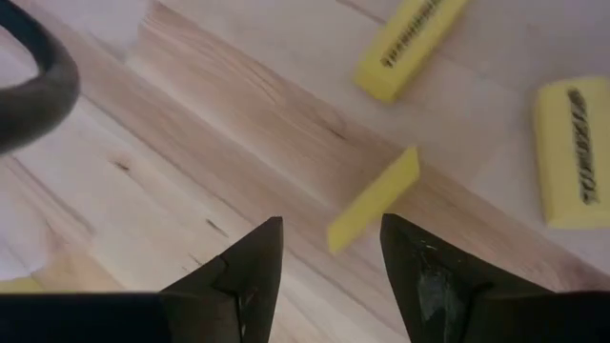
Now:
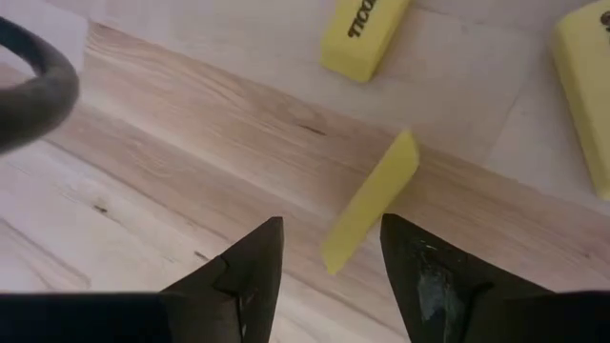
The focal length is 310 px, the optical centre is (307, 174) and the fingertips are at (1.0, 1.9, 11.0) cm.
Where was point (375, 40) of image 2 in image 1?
[403, 72]
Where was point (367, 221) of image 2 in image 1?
[369, 214]
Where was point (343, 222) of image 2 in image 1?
[346, 215]
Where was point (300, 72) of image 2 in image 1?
[334, 84]
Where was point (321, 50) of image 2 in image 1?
[356, 71]
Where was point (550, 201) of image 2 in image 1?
[512, 224]
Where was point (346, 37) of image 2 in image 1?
[380, 65]
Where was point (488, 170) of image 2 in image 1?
[470, 191]
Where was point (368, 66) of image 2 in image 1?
[392, 90]
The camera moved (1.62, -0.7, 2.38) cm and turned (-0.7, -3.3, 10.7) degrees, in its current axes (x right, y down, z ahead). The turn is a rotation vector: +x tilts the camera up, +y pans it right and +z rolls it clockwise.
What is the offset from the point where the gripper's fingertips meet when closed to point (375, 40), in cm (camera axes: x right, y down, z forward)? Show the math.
In image 1: (403, 72)
Lens distortion: small
Corrected for the turn = (403, 72) rotated by (0.7, 3.3, -10.7) degrees = (402, 48)
Disparity in x = 402 − 375 = 27 px
Pixels from centre = 402 − 307 = 95 px
Depth = (focal length × move right − pixels from centre × move ahead) ÷ disparity = (310 × 1.62 − 95 × 2.38) ÷ 27 = (502.2 − 226.1) ÷ 27 = 276.1 ÷ 27 = 10.2 cm
Right of the camera = (x − centre x) × depth ÷ focal length = (375 − 307) × 10.2 ÷ 310 = 2.2 cm
Down from the camera = (y − centre y) × depth ÷ focal length = (40 − 174) × 10.2 ÷ 310 = -4.4 cm
Offset = (right, down, depth) − fingertips = (2.2, -4.4, 10.2) − (1.0, 1.9, 11.0) = (1.2, -6.3, -0.8) cm
Between the fingers? no
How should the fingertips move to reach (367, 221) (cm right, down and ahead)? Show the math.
In image 1: (369, 214)
Lens distortion: small
Corrected for the turn = (369, 214) rotated by (0.7, 3.3, -10.7) degrees = (394, 197)
Disparity in x = 394 − 367 = 27 px
Pixels from centre = 394 − 307 = 87 px
Depth = (focal length × move right − pixels from centre × move ahead) ÷ disparity = (310 × 1.62 − 87 × 2.38) ÷ 27 = (502.2 − 207.06) ÷ 27 = 295.14 ÷ 27 = 10.9 cm
Right of the camera = (x − centre x) × depth ÷ focal length = (367 − 307) × 10.9 ÷ 310 = 2.1 cm
Down from the camera = (y − centre y) × depth ÷ focal length = (221 − 174) × 10.9 ÷ 310 = 1.7 cm
Offset = (right, down, depth) − fingertips = (2.1, 1.7, 10.9) − (1.0, 1.9, 11.0) = (1.1, -0.2, -0.1) cm
Between the fingers? yes
